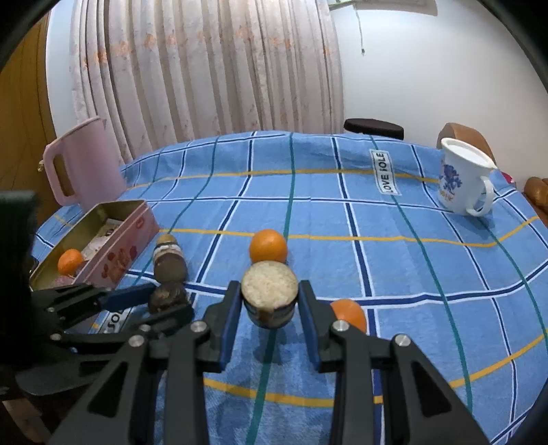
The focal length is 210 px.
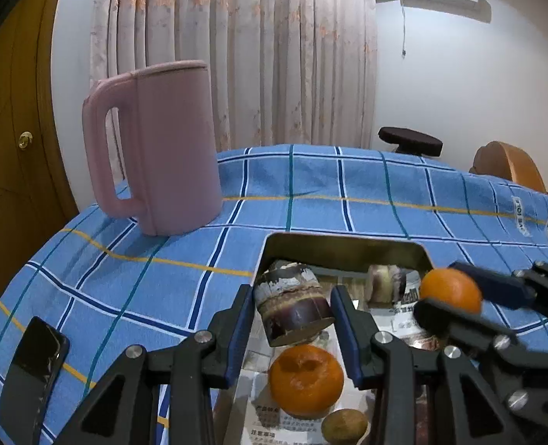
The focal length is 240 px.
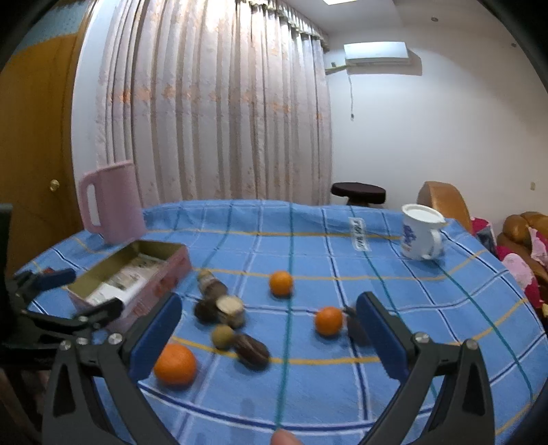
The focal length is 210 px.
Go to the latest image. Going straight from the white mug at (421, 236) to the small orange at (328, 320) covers 28 centimetres.
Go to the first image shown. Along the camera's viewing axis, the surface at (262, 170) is 35 centimetres out.
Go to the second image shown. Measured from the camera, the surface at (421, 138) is 174 centimetres away.
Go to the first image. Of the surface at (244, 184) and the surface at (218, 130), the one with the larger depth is the surface at (218, 130).
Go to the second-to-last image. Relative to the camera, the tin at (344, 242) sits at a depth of 21 centimetres.
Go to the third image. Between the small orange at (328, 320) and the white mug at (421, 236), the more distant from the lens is the white mug.
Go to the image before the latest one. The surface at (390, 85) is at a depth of 199 centimetres.
